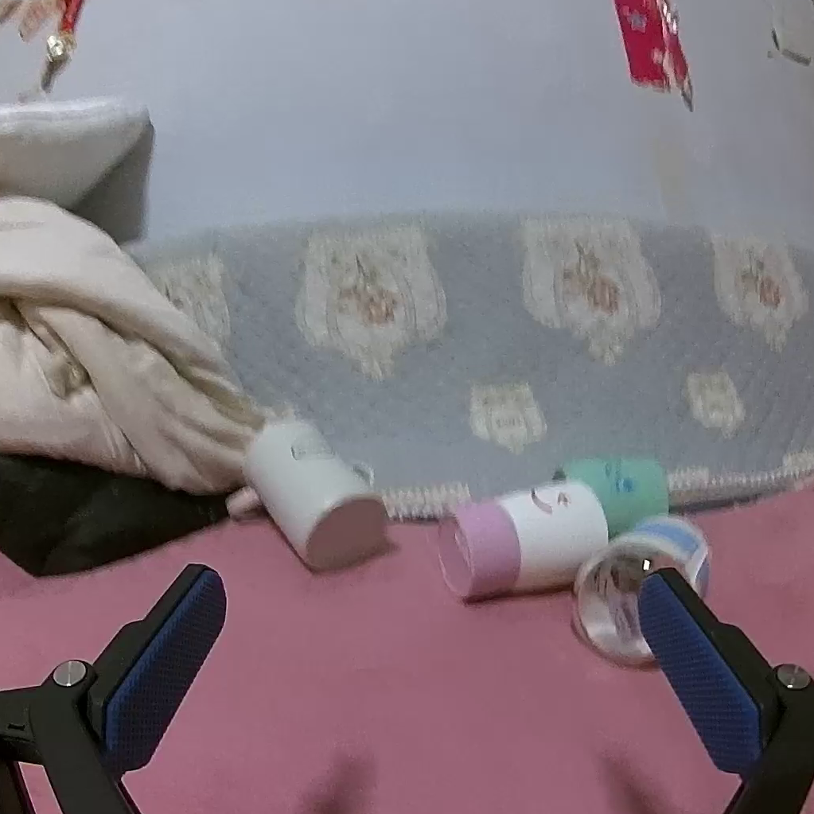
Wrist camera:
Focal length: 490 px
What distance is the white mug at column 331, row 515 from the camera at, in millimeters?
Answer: 332 mm
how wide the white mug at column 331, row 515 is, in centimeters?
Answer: 7.2 cm
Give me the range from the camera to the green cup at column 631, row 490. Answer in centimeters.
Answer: 37.9 cm
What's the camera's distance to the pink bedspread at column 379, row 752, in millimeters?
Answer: 182 mm
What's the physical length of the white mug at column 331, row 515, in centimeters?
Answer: 13.4 cm
